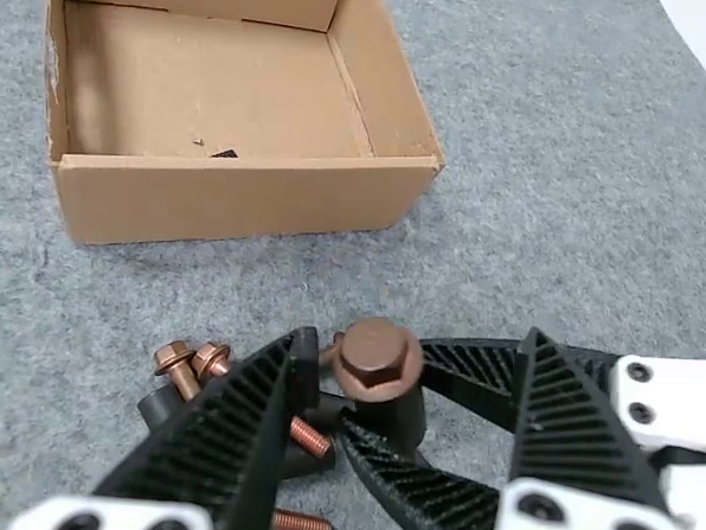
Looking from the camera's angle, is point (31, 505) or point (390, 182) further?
point (390, 182)

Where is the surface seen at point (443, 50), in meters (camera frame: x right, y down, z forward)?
(0.076, -0.181, 0.453)

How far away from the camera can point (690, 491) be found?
0.110 metres

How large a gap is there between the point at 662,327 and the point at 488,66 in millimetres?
246

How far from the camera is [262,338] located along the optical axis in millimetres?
280

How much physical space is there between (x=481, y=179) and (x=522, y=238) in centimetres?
5.3

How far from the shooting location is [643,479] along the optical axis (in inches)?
3.13

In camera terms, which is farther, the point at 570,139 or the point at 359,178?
the point at 570,139

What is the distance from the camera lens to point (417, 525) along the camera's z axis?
11.6 centimetres

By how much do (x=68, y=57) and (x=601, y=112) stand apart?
411 millimetres

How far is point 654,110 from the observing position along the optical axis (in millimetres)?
488

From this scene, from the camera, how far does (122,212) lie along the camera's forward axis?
24.4 cm

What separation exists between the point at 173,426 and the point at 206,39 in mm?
316

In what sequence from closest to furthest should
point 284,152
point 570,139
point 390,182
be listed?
point 390,182 → point 284,152 → point 570,139

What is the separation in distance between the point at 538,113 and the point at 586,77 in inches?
3.31

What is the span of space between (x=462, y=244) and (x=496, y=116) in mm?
137

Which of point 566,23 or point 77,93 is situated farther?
point 566,23

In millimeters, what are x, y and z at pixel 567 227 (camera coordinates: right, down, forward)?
(154, -27, 390)

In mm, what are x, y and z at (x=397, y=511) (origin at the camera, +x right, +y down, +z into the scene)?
(10, 55, 123)

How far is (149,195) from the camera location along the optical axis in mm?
234

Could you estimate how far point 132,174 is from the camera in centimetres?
21.7

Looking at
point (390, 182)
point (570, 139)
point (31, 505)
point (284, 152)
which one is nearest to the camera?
point (31, 505)

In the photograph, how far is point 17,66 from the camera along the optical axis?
31.8 centimetres
